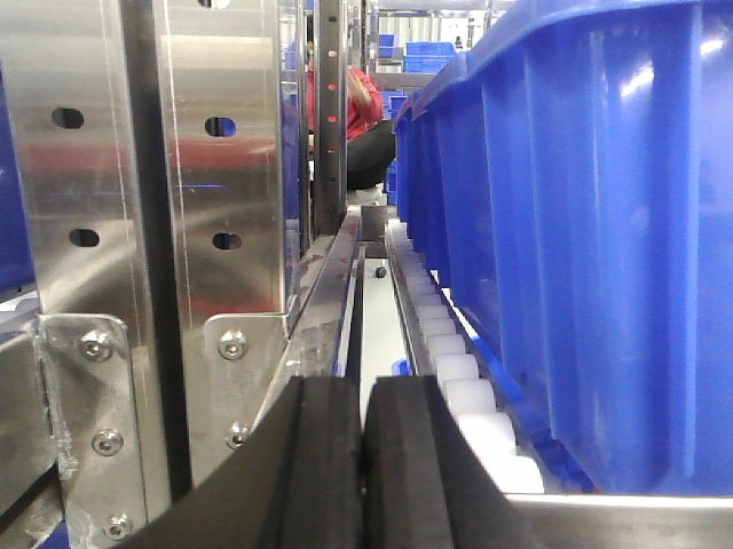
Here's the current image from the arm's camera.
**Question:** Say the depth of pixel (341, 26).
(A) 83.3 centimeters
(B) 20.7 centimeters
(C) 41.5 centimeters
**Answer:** A

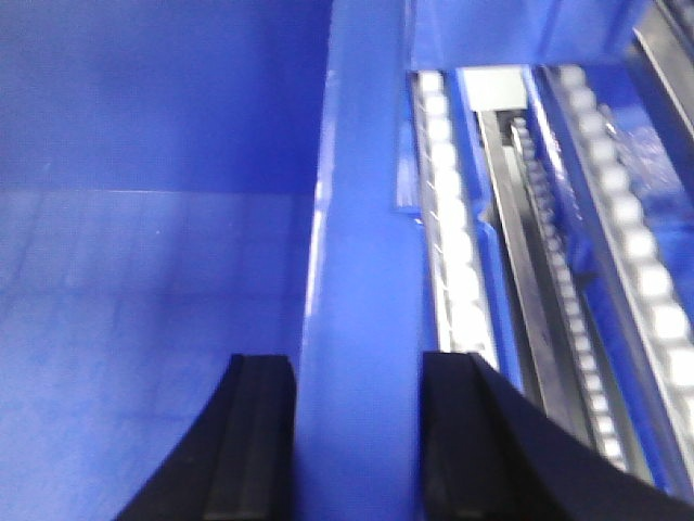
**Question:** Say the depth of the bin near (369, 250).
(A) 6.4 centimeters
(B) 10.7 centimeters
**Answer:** B

